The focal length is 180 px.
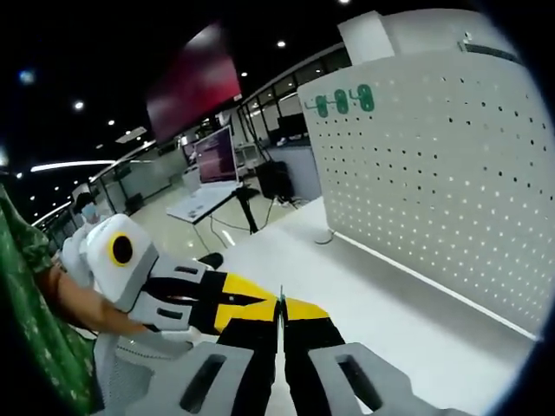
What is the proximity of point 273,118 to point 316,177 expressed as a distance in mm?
3479

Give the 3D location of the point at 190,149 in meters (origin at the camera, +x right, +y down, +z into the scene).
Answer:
(-2.647, -1.904, 4.660)

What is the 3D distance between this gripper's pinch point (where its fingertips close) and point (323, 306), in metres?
0.211

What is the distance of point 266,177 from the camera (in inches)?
104.88

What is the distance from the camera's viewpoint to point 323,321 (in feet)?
0.251

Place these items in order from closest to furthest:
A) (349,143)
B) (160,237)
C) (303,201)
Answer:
(349,143) → (303,201) → (160,237)

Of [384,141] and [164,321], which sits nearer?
[164,321]

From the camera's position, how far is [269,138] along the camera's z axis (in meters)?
2.787

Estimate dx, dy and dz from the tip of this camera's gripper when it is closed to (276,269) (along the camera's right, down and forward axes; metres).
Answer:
(-0.022, 0.073, 0.290)

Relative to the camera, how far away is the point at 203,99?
50.5cm

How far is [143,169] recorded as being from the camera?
15.042 ft

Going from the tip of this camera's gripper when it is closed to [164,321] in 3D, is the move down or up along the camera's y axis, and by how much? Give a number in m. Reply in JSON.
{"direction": "down", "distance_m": 0.028}

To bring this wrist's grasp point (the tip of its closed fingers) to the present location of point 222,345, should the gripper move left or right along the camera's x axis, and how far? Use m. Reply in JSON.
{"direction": "left", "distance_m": 0.034}

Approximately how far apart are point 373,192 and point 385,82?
0.193 meters

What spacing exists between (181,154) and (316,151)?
583.0 centimetres

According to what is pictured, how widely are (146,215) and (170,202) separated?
0.882m

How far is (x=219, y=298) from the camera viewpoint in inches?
5.02

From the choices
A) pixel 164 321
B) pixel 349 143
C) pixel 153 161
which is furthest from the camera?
pixel 153 161

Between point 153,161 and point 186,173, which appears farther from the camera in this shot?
point 153,161

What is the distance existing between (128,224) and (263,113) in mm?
5718

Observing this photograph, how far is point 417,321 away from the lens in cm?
19.5

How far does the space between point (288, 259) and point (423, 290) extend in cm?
31.5

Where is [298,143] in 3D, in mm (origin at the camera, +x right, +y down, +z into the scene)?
(245, -969, 2361)

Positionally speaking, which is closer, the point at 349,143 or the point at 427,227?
the point at 427,227

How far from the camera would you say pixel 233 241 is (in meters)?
2.254

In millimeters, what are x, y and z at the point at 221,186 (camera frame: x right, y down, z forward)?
(-262, -123, 776)

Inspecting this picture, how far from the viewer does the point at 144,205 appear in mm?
4810
